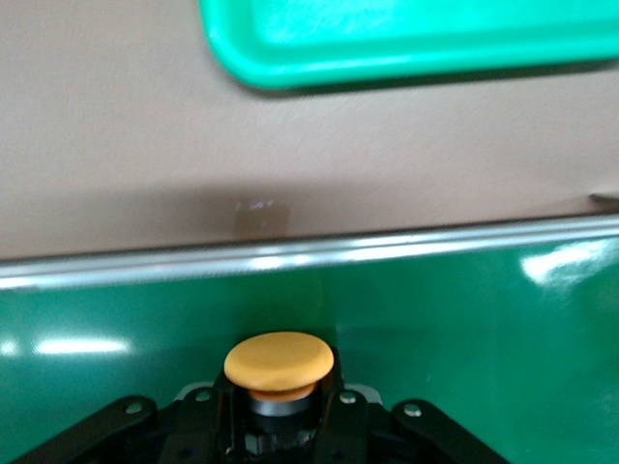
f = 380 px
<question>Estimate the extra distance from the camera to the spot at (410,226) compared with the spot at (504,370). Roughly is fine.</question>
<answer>Around 6 cm.</answer>
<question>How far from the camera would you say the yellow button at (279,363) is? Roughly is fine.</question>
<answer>Around 13 cm.</answer>
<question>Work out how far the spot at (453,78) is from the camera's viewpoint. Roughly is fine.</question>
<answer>Around 20 cm.</answer>
